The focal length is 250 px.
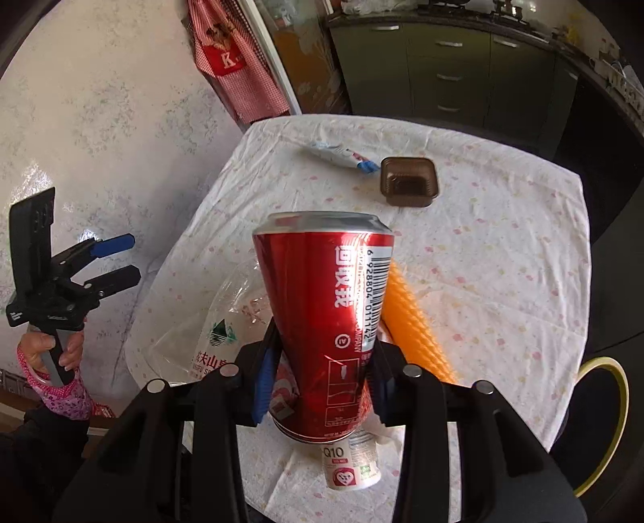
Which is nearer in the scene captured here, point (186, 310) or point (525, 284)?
point (525, 284)

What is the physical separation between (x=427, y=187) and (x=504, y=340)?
187mm

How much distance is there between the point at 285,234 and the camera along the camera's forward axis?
78mm

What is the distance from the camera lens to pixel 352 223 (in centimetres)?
8.0

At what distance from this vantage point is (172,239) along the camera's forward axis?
85.7 centimetres

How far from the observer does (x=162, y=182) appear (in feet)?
2.48

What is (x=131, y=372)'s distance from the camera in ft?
0.94

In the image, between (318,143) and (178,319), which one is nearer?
(178,319)

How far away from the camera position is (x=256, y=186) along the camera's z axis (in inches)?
14.79

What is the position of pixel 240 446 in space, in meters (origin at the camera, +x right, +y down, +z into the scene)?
(-0.085, 0.199, 0.205)

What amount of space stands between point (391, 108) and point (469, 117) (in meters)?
0.50

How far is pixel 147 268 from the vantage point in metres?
0.77

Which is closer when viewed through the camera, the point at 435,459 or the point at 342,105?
the point at 435,459

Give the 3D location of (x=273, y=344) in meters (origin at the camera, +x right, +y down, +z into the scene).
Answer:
(-0.018, 0.032, 0.094)

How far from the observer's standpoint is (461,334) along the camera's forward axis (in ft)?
0.66

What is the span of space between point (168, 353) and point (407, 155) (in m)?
0.44

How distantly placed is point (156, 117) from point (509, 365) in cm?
110.7

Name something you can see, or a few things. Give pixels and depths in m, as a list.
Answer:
- small white bottle [350,467]: 0.139 m
- red can [326,322]: 0.084 m
